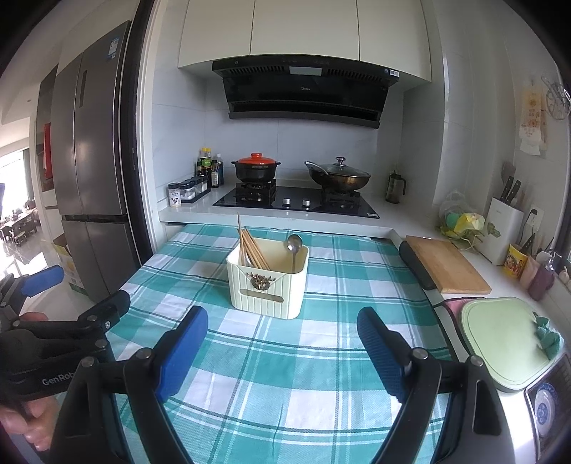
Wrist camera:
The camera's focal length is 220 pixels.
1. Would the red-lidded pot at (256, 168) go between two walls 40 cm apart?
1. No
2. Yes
2. Yes
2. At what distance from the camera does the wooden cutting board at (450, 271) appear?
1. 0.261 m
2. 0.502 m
2. 0.502 m
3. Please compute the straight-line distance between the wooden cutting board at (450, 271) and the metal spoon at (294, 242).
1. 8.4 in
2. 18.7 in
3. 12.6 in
2. 18.7 in
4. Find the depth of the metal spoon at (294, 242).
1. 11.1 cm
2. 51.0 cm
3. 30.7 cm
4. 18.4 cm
2. 51.0 cm
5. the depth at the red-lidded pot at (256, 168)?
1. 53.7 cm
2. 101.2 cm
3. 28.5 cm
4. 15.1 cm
2. 101.2 cm
